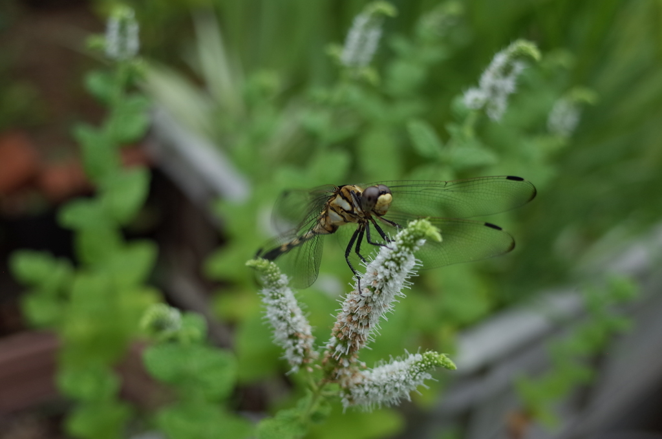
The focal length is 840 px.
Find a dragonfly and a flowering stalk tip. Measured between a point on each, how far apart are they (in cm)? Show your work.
Dragonfly: at (393, 217), depth: about 22.4 cm
Flowering stalk tip: at (375, 296), depth: about 16.9 cm
Offset in the image plane: about 1.8 cm
Depth offset = 22.4 - 16.9 = 5.5 cm
Straight-line distance = sqrt(offset in the image plane^2 + depth offset^2) = sqrt(1.8^2 + 5.5^2) = 5.8 cm
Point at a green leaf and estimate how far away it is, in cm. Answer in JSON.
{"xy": [193, 368], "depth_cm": 21.5}
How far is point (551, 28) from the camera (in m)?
0.32
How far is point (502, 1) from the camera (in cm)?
32.4
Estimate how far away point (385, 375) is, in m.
0.18
